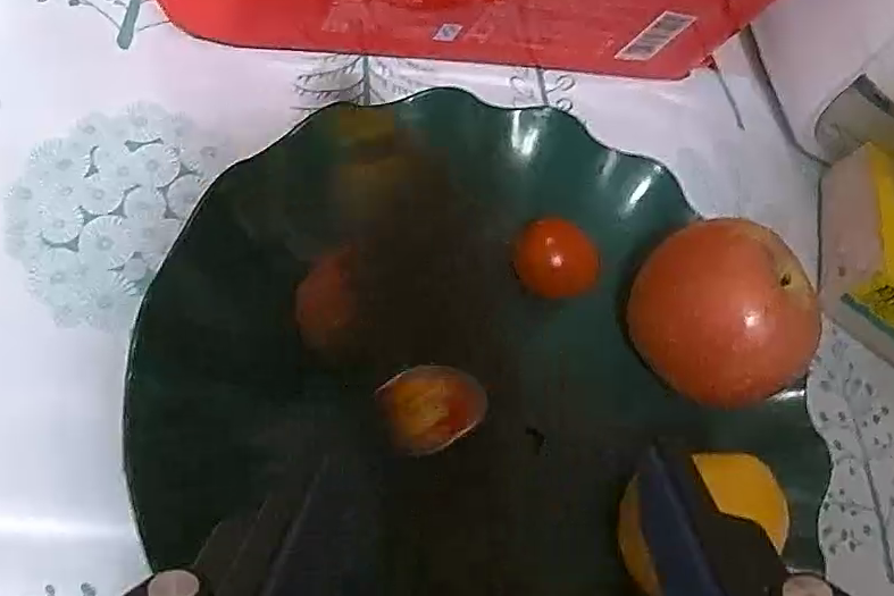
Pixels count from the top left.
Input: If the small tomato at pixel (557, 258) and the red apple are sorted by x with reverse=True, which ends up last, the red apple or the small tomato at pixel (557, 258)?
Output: the small tomato
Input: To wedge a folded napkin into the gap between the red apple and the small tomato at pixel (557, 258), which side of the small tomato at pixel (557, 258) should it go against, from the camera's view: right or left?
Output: right
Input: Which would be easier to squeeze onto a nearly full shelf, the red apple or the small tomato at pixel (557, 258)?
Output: the small tomato
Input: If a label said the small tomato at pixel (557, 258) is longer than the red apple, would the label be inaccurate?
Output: yes
